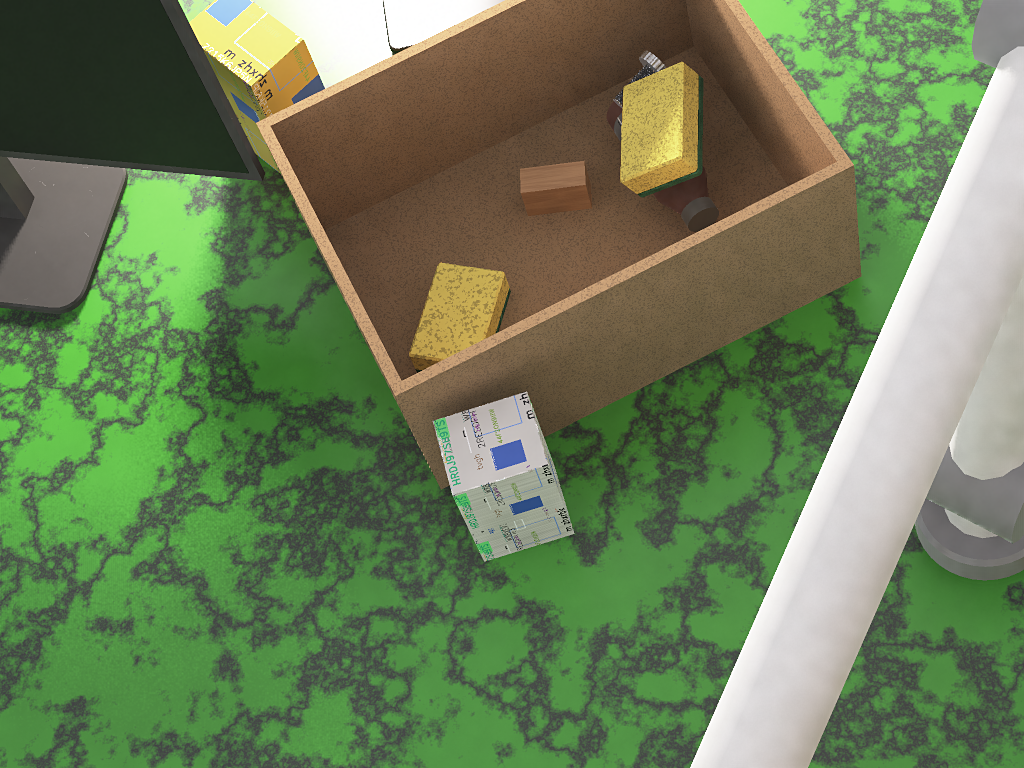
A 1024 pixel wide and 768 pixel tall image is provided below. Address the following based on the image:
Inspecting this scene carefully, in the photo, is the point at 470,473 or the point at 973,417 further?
the point at 470,473

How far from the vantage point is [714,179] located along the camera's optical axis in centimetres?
185.6

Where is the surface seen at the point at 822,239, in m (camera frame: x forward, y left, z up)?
(1.710, -0.252, 0.117)

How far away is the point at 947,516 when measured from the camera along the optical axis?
64.31 inches

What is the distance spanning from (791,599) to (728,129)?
0.763 m

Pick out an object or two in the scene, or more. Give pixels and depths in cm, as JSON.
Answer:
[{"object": "sponge", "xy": [662, 130], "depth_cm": 177.1}]

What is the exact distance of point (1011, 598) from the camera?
64.16 inches

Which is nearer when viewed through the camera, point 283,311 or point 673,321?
point 673,321

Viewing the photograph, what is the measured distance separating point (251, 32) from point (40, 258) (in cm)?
30.5

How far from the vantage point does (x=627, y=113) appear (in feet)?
5.934

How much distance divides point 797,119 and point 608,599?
16.37 inches

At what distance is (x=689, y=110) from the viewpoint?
69.92 inches

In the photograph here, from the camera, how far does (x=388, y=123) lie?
1.825m

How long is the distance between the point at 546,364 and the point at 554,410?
75mm

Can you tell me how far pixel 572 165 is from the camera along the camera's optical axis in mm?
1844

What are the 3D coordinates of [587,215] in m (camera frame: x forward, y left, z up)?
(1.862, -0.067, 0.149)

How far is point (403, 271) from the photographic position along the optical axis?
1869 mm

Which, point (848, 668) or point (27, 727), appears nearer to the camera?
point (848, 668)
